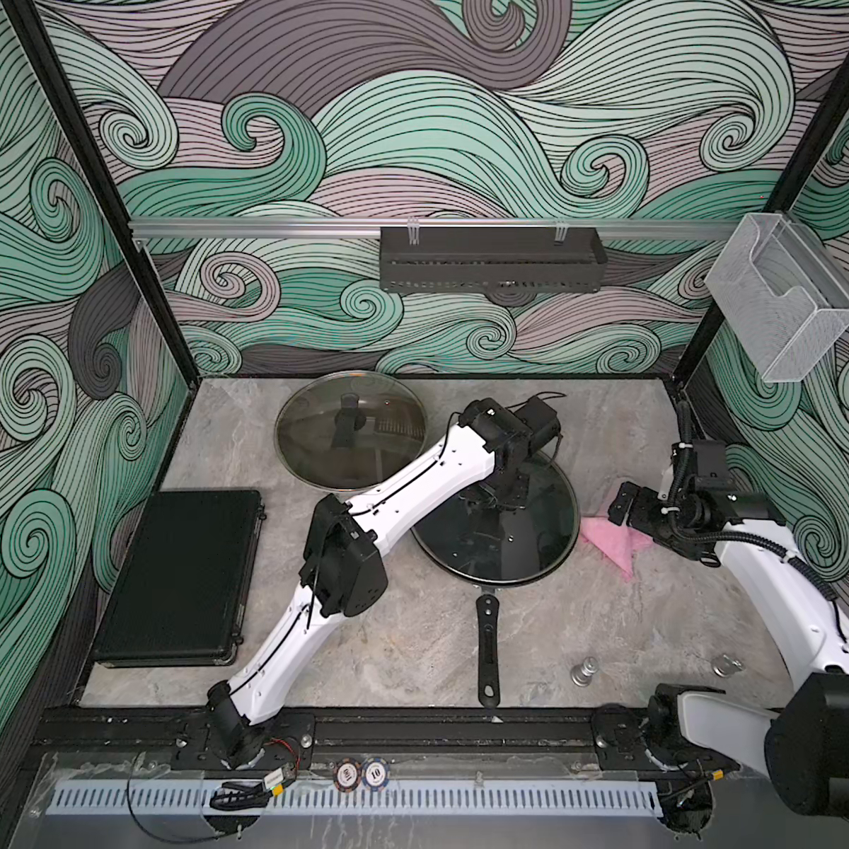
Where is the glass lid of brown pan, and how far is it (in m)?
(338, 431), 0.914 m
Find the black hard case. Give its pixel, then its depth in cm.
(190, 555), 88.8 cm
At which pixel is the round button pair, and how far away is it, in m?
(347, 771), 0.722 m
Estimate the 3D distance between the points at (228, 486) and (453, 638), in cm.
53.4
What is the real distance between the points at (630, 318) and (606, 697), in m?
0.778
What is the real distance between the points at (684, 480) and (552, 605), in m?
0.353
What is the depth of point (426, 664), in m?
0.822
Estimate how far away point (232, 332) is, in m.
1.187
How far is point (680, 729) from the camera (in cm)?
63.8
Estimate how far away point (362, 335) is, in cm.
117.0
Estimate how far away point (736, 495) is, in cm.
59.1
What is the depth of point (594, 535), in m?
0.922
